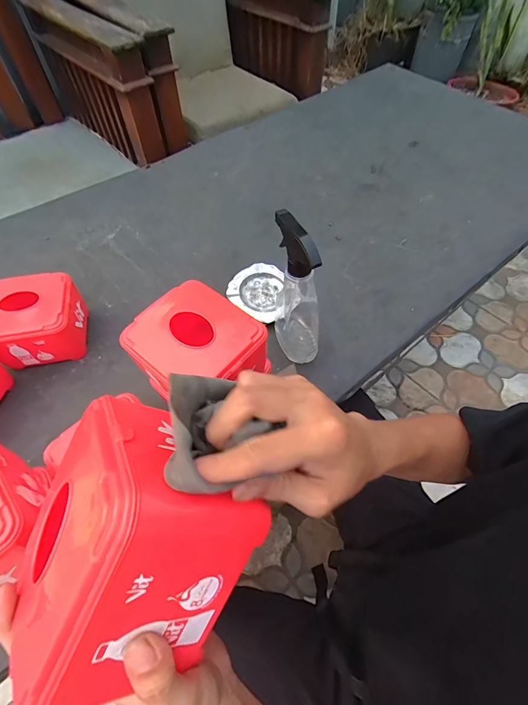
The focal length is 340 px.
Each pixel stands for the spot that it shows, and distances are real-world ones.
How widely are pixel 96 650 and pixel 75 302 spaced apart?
49.1 cm

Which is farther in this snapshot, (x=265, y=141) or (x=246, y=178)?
(x=265, y=141)

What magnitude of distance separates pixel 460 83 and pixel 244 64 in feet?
4.69

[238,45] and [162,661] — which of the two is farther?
[238,45]

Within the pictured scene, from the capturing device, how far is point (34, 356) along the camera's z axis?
51.7 cm

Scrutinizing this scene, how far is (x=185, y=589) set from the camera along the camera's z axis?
170 millimetres

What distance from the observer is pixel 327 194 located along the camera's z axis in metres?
0.79

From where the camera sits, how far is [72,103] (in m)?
1.33

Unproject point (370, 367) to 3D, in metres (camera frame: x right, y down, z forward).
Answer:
(0.175, 0.024, 0.555)

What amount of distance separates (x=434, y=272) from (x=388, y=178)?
286 millimetres

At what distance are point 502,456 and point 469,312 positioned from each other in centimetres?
98.6

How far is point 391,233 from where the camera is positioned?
0.71 meters

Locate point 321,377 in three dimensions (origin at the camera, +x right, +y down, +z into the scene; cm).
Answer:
(9.2, 4.0, 54.3)

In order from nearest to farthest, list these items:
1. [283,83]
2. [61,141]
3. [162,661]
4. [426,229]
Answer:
[162,661] → [426,229] → [61,141] → [283,83]

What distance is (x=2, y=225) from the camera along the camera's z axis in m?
0.72

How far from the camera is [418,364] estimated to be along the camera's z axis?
3.348ft

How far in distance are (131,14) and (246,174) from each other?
2.088 ft

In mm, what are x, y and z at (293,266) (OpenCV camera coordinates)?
(36, -106, 418)

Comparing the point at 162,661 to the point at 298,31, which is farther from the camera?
the point at 298,31

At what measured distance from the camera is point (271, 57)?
1394mm

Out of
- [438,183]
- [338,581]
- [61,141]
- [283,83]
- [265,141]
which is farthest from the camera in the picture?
[283,83]

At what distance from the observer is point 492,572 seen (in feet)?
0.80

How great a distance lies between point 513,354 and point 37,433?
48.61 inches
